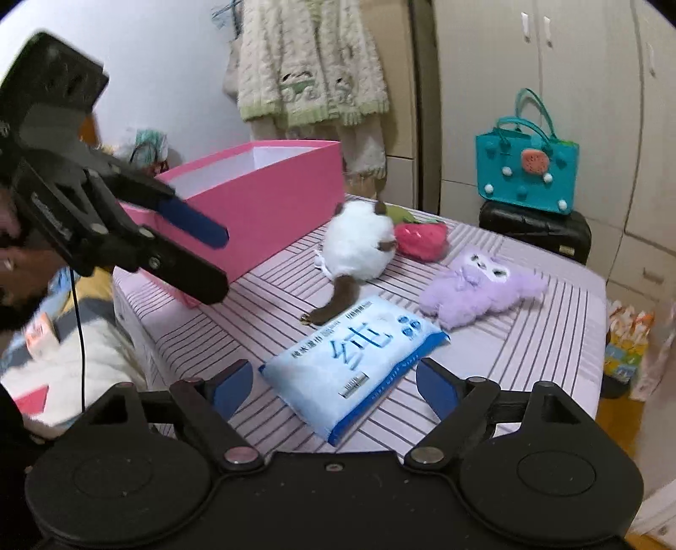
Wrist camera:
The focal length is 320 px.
So how far away from us is the pink box at (270, 211) in this picture in centimeters? Reply in plain English.
=> Maybe 34.2 cm.
Measure the knitted cardigan at (308, 63) to the pale blue wipes pack at (355, 360), straight line. (in centimeters) Reply in plain English.
=> It comes to 99.6 cm.
What's the distance to the pale blue wipes pack at (355, 360) from the camera position in centimeters? Reply in plain English.
=> Around 20.7 cm.
Give an estimate of the distance between the purple plush at (477, 288) and the spot at pixel (334, 417). (in centimeters) Reply in plain English.
=> About 15.4 cm.
